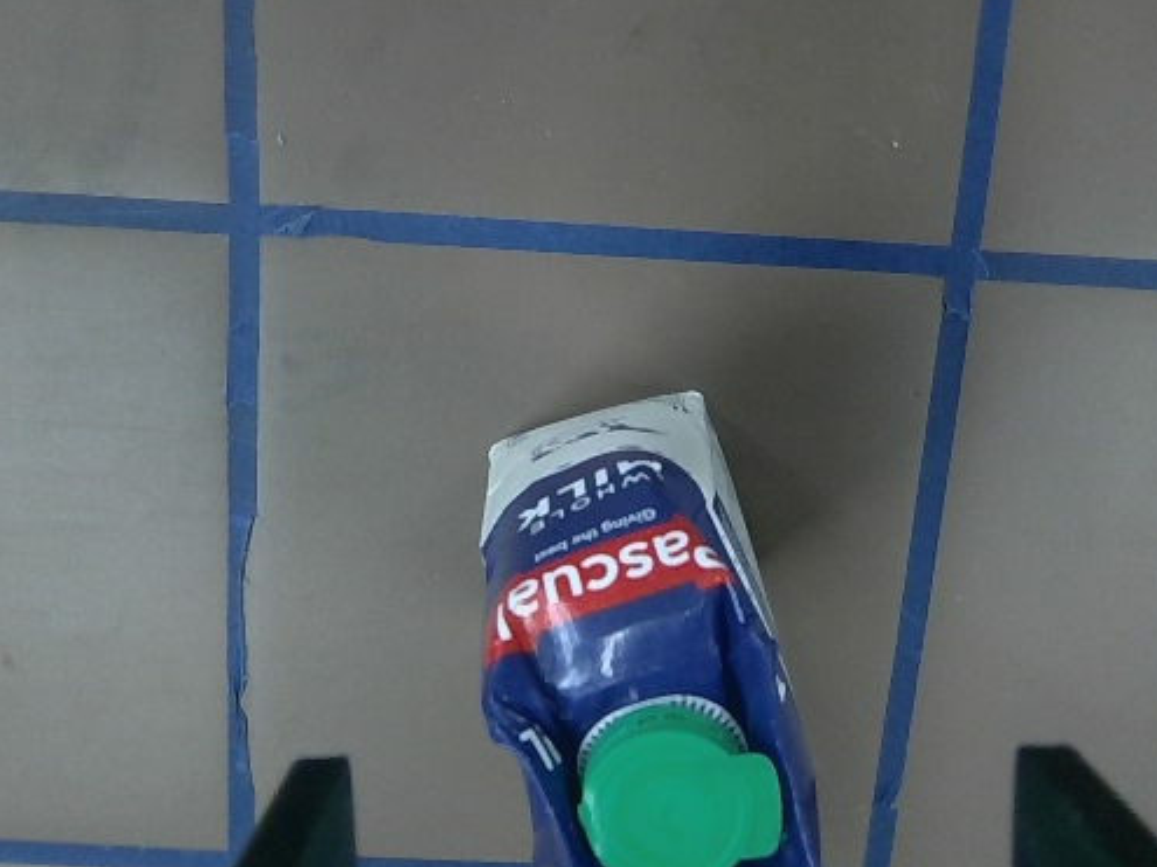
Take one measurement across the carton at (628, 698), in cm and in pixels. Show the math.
Real size ~ 5.4 cm
Opposite edges: (491, 732), (784, 661)
Apparent size = sqrt((784 - 491)**2 + (732 - 661)**2) = 301 px
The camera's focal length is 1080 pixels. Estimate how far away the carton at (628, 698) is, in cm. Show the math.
Distance = focal length * real size / apparent size = 1080 * 5.4 / 301 = 19.4 cm
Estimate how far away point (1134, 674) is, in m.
0.397
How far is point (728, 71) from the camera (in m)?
0.346
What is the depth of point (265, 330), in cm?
36.1
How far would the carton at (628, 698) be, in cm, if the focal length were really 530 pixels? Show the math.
Distance = focal length * real size / apparent size = 530 * 5.4 / 301 = 9.5 cm
